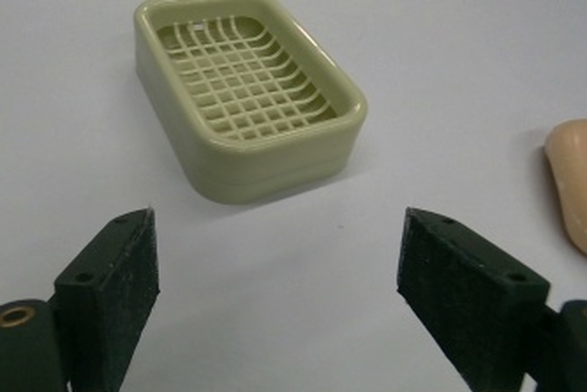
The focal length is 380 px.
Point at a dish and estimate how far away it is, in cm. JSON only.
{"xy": [249, 94], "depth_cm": 19.3}
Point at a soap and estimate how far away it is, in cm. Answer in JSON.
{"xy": [582, 186], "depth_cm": 17.8}
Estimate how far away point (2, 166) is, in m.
0.17
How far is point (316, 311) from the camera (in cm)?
14.9
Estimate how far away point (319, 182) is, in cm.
18.6
